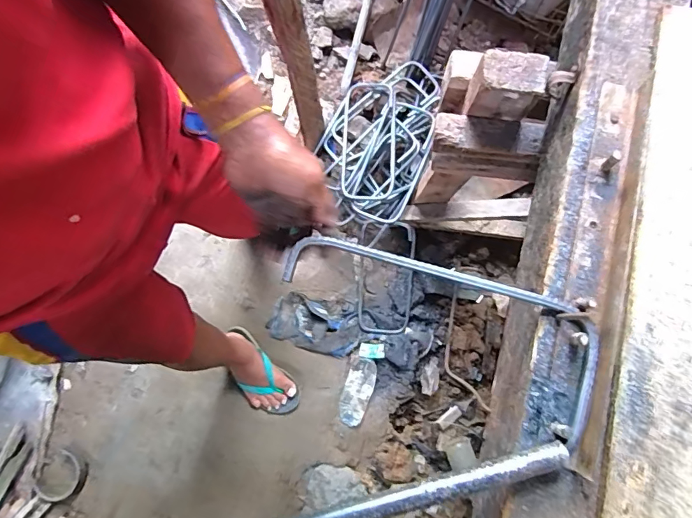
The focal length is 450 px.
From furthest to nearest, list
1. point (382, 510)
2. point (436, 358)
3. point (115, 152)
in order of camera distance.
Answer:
point (436, 358)
point (382, 510)
point (115, 152)

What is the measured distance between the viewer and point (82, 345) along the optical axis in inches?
22.80

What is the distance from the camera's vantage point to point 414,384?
48.68 inches

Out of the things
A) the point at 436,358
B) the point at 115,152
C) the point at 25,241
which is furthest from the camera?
the point at 436,358

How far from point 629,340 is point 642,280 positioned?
5.8 centimetres

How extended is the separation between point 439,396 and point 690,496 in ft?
2.968

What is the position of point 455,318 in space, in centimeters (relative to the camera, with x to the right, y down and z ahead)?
(31.7, 17.1, 128.3)

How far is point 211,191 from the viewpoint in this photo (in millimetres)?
616

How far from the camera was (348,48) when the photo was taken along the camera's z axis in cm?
129.0

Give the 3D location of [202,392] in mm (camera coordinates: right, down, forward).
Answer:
(-371, 348, 1219)

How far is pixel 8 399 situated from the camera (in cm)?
121.9

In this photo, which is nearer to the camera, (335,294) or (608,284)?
(608,284)

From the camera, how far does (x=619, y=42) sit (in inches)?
18.15

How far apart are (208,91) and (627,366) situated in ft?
1.454

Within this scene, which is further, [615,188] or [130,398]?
[130,398]

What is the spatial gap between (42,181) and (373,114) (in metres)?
1.097

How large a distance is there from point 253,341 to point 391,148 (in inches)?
24.43

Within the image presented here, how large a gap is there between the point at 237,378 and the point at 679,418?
39.84 inches

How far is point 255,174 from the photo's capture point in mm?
420

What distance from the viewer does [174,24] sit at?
0.355 m

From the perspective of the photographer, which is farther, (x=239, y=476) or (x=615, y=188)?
(x=239, y=476)

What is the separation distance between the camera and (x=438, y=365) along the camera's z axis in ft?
4.143

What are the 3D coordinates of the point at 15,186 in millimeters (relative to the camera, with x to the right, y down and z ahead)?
(-184, -41, 265)
